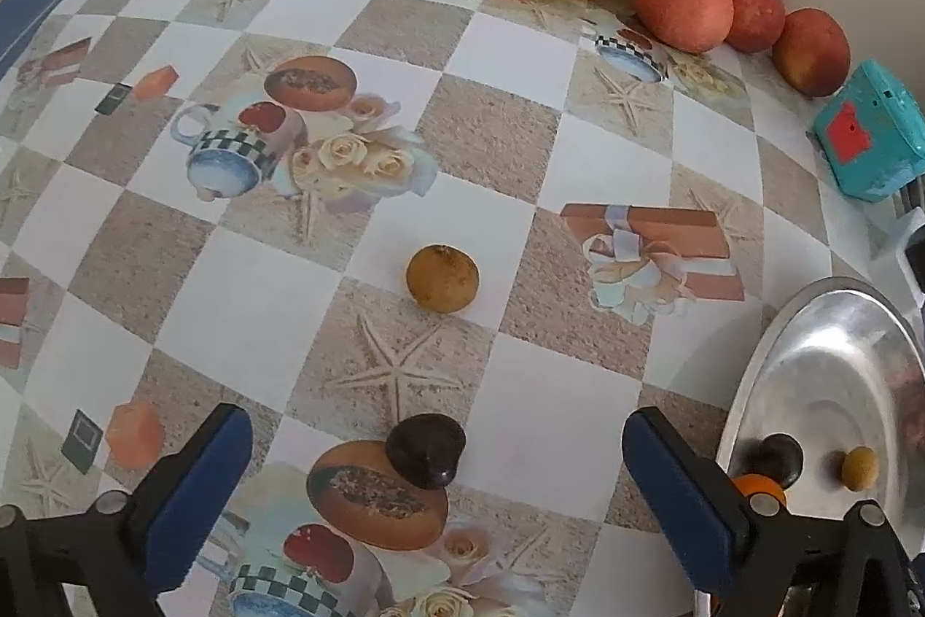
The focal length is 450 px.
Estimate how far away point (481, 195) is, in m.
0.199
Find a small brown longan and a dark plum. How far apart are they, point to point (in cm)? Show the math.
Small brown longan: pixel (442, 277), depth ≈ 16.1 cm
Dark plum: pixel (428, 450), depth ≈ 14.2 cm
Gap across the image ≈ 5.8 cm
Depth gap = 16.1 − 14.2 = 1.9 cm
Straight-line distance = √(gap across the image² + depth gap²) = √(5.8² + 1.9²) = 6.1 cm
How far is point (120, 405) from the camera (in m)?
0.153
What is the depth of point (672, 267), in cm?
19.2
